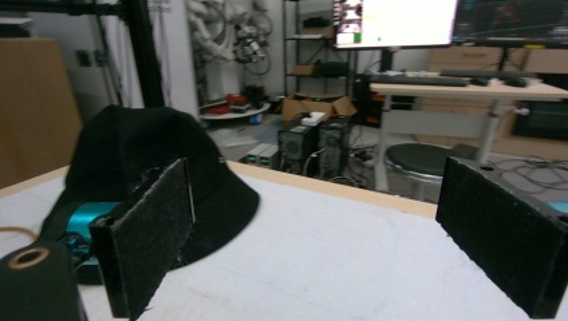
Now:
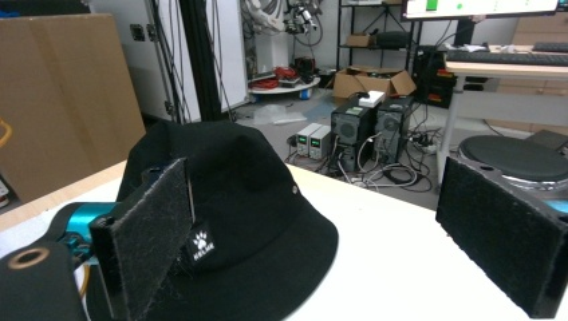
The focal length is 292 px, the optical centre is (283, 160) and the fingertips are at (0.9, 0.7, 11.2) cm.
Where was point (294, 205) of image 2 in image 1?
[220, 172]
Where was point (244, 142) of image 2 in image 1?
[177, 118]
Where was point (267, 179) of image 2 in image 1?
[197, 150]
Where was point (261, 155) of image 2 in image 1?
[192, 130]
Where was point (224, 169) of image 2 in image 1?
[162, 140]
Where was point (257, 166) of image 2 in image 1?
[189, 139]
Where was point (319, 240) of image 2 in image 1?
[242, 199]
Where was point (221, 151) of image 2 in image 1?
[159, 125]
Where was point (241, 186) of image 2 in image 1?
[177, 155]
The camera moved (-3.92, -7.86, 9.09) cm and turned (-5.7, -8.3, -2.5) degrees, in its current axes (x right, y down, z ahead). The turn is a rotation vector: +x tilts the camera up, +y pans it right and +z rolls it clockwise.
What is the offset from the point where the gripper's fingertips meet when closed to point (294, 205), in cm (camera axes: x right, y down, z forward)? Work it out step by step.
Match in image 1: (220, 172)
Lens distortion: small
Without the rotation = (220, 172) rotated by (5.7, 8.3, 2.5) degrees = (263, 141)
Parallax in y = 141 − 205 = -64 px
Pixels from centre = 141 − 160 = -19 px
Depth = (focal length × move down − pixels from centre × move ahead) / parallax = (292 × (-7.86) − (-19) × 9.09) / (-64) = (-2295.12 − (-172.71)) / (-64) = -2122.41 / (-64) = 33.2 cm
Right of the camera = (x − centre x) × depth / focal length = (294 − 283) × 33.2 / 292 = 1.3 cm
Down from the camera = (y − centre y) × depth / focal length = (205 − 160) × 33.2 / 292 = 5.1 cm
From the fingertips = (right, down, depth) − fingertips = (1.3, 5.1, 33.2) − (0.9, 0.7, 11.2) = (0.4, 4.4, 22.0) cm
Between the fingers? no
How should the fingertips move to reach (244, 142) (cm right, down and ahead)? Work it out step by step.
Match in image 1: (177, 118)
Lens distortion: small
Without the rotation = (177, 118) rotated by (5.7, 8.3, 2.5) degrees = (224, 86)
Parallax in y = 86 − 142 = -56 px
Pixels from centre = 86 − 160 = -74 px
Depth = (focal length × move down − pixels from centre × move ahead) / parallax = (292 × (-7.86) − (-74) × 9.09) / (-56) = (-2295.12 − (-672.66)) / (-56) = -1622.46 / (-56) = 29.0 cm
Right of the camera = (x − centre x) × depth / focal length = (244 − 283) × 29.0 / 292 = -3.9 cm
Down from the camera = (y − centre y) × depth / focal length = (142 − 160) × 29.0 / 292 = -1.8 cm
From the fingertips = (right, down, depth) − fingertips = (-3.9, -1.8, 29.0) − (0.9, 0.7, 11.2) = (-4.8, -2.5, 17.8) cm
Between the fingers? no
